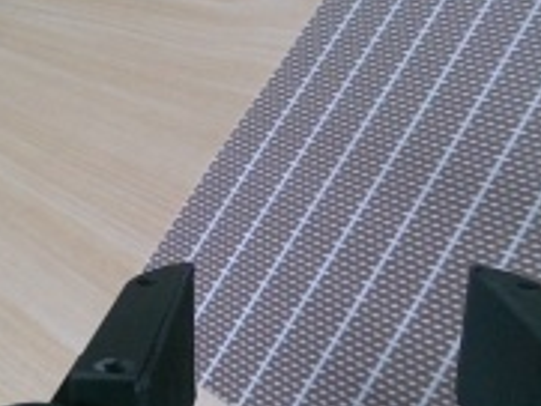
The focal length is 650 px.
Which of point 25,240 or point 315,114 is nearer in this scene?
point 315,114

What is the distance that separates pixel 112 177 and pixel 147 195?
0.060 ft

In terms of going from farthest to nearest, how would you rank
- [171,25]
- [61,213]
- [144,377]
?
[171,25] > [61,213] > [144,377]

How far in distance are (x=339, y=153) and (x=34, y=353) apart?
0.107 m

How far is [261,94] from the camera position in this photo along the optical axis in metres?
0.200

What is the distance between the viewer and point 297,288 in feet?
0.534

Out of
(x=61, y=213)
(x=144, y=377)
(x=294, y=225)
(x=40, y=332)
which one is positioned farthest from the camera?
(x=61, y=213)

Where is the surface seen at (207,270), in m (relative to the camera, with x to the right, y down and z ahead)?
(-0.017, 0.019, 0.178)

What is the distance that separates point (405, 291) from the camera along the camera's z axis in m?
0.150

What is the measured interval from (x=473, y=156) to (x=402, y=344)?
0.050 meters

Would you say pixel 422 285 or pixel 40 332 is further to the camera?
pixel 40 332

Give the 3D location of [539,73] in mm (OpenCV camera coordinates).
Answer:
(66, -32, 163)

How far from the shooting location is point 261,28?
215 millimetres

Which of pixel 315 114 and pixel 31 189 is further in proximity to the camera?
pixel 31 189

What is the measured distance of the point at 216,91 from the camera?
0.210m

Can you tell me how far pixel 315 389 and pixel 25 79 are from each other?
0.181 meters

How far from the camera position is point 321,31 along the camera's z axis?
0.203 metres

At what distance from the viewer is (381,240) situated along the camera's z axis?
0.160 meters

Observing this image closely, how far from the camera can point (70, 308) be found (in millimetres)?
193

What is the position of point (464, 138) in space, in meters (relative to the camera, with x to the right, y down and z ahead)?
(0.048, -0.016, 0.163)

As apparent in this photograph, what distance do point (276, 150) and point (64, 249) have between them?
76 millimetres

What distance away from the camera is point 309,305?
0.522 feet

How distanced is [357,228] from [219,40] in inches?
3.60
